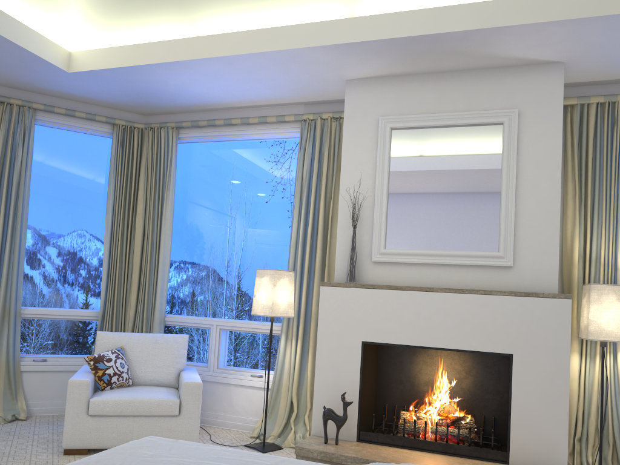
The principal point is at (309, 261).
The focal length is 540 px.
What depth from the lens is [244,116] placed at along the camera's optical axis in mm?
4278

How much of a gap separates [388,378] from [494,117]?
5.99ft

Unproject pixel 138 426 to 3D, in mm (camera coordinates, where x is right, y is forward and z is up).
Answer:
(-1054, 3304, -1018)

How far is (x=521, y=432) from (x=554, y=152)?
5.28ft

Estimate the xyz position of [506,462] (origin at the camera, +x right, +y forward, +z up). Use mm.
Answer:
(1095, 2989, -1120)

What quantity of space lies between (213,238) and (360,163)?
4.84 ft

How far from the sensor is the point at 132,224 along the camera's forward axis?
4482mm

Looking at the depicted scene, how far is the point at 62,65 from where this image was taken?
146 inches

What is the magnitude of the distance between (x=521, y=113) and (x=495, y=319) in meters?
1.25

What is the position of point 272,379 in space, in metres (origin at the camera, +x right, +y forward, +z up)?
(-0.28, 3.98, -0.88)

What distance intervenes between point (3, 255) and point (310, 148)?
246cm

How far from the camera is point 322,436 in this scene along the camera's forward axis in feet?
10.9

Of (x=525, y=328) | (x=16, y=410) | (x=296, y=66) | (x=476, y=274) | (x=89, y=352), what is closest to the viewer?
(x=525, y=328)

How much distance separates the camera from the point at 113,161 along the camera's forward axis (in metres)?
4.43

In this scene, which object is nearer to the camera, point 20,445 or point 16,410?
point 20,445

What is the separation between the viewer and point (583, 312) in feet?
10.3

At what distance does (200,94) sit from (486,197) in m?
2.22

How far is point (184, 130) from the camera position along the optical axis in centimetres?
444

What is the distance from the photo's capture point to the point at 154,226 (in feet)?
14.5

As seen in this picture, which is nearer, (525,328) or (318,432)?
(525,328)

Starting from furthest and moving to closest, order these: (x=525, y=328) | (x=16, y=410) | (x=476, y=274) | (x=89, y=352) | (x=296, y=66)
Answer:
1. (x=89, y=352)
2. (x=16, y=410)
3. (x=296, y=66)
4. (x=476, y=274)
5. (x=525, y=328)

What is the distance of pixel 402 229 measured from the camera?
11.1 feet
